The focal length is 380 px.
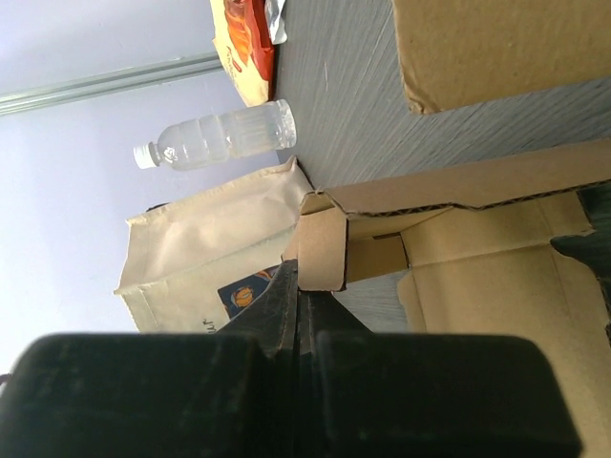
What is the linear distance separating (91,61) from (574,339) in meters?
0.850

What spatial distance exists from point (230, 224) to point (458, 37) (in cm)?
42.0

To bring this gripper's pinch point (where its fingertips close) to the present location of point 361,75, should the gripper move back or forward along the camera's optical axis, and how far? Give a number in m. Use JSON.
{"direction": "forward", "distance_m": 0.092}

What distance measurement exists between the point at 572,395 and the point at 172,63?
2.775 ft

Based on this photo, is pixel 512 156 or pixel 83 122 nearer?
pixel 512 156

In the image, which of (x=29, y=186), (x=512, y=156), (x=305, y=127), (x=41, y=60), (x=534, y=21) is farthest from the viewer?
(x=29, y=186)

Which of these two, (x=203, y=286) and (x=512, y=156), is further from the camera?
(x=203, y=286)

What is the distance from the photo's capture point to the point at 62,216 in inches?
28.74

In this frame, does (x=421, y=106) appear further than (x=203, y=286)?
No

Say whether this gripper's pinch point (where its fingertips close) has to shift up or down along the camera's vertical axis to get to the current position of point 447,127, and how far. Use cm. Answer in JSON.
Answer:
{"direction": "up", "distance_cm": 6.3}

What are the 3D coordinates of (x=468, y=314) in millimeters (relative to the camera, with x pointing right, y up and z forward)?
(79, -42, 183)

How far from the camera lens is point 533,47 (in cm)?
6.8

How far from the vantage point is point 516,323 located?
0.150 metres

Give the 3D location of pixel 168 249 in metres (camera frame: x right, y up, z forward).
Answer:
(-0.175, -0.026, 0.472)

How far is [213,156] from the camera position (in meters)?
0.478

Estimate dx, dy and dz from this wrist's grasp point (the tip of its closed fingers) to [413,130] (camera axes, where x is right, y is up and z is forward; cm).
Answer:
(5.9, 7.0, 4.7)

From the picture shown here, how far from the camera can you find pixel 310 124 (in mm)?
406

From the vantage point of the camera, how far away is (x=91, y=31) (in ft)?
2.095

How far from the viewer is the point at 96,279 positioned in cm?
72.1

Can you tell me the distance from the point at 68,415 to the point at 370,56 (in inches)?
9.07

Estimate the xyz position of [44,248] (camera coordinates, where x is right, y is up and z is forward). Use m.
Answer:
(-0.509, -0.039, 0.717)

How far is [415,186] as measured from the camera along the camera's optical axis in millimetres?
119

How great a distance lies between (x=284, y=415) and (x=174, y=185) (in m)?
0.761

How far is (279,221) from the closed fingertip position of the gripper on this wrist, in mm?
310

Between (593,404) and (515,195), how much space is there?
0.267 ft

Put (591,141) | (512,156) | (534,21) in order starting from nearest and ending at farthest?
(534,21)
(591,141)
(512,156)

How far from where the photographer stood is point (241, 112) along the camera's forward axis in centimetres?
48.3
